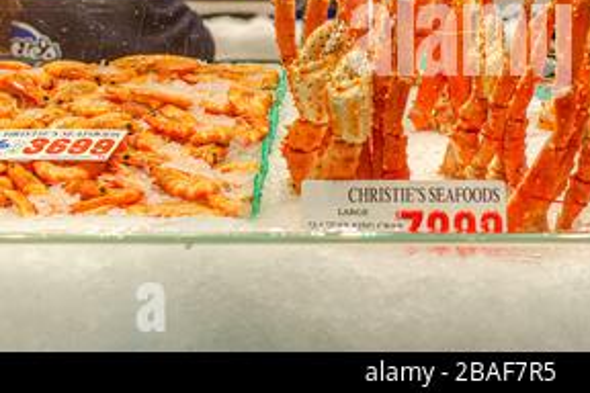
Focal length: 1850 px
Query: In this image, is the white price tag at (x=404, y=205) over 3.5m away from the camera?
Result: no
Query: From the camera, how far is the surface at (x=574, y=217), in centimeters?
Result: Measured from the camera, the surface at (x=574, y=217) is 196.1cm away.
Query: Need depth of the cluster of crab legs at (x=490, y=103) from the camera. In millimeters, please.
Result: From where the picture was taken, the cluster of crab legs at (x=490, y=103) is about 2023mm away.
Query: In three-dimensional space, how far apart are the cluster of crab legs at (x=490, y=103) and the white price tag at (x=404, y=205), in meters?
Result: The real-world distance between the cluster of crab legs at (x=490, y=103) and the white price tag at (x=404, y=205) is approximately 0.205m.
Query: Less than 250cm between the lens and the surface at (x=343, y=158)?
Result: yes
